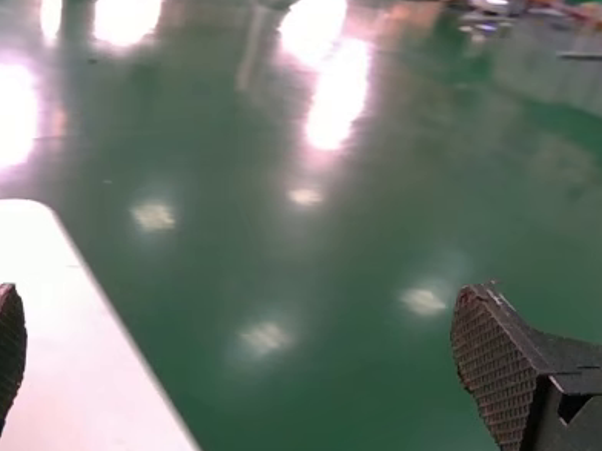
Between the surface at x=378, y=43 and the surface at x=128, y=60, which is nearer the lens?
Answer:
the surface at x=128, y=60
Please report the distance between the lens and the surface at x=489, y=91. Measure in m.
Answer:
5.18 m
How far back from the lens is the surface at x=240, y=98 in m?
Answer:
3.72 m
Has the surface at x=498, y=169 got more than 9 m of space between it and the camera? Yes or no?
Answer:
no
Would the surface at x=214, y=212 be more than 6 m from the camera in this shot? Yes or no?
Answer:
no
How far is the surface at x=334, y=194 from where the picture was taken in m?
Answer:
2.92 m
